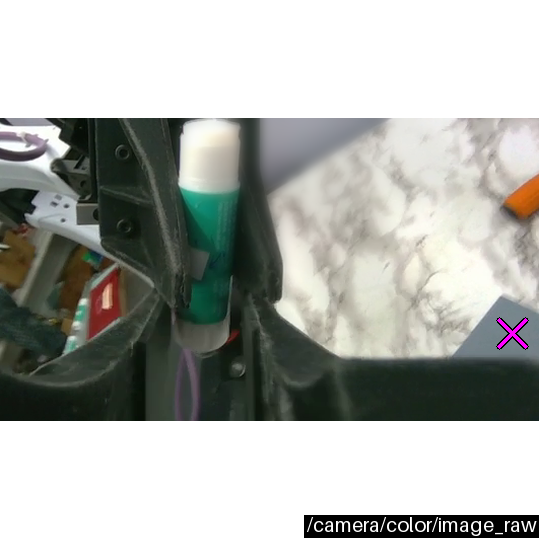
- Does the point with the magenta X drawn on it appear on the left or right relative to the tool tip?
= right
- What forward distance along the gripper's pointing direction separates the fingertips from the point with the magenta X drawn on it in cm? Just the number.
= 8.2
